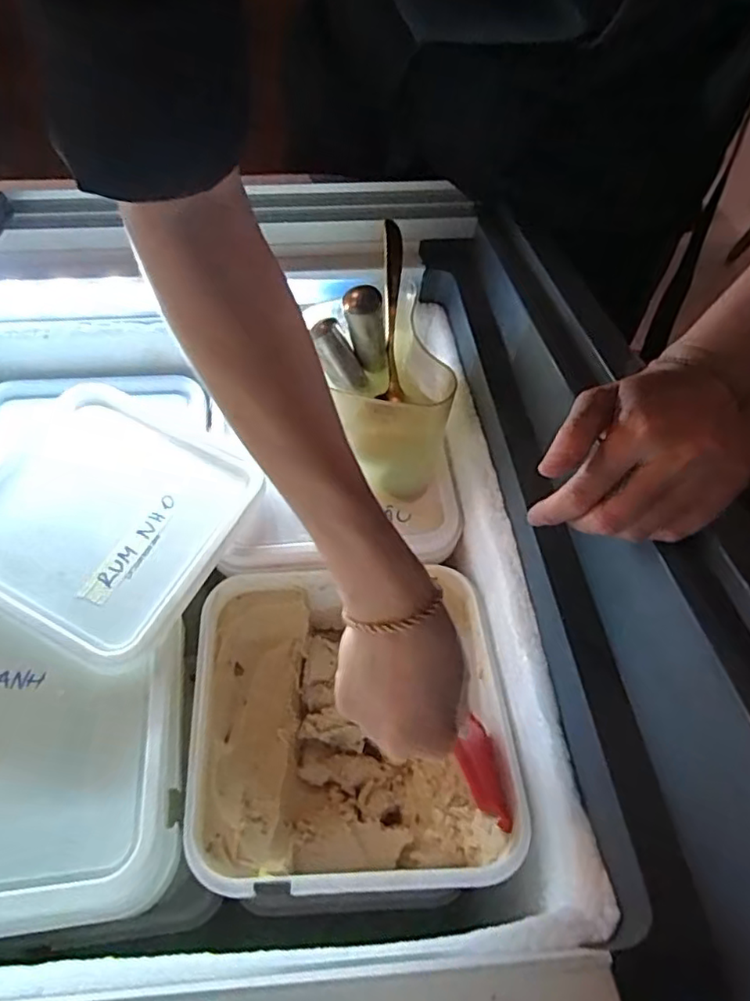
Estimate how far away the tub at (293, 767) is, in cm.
49.5
